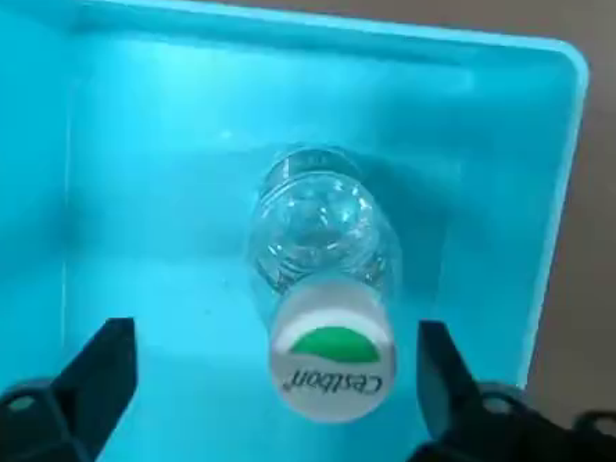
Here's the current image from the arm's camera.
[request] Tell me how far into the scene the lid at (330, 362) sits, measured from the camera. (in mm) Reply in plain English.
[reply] From where the picture was taken, the lid at (330, 362) is about 128 mm away.
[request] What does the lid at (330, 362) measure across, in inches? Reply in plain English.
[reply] The real width of the lid at (330, 362) is roughly 1.2 in.
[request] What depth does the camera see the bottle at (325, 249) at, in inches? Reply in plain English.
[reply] The camera is separated from the bottle at (325, 249) by 7.0 in.
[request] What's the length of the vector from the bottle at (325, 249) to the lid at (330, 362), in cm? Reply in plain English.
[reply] distance from the bottle at (325, 249) to the lid at (330, 362) is roughly 5.3 cm
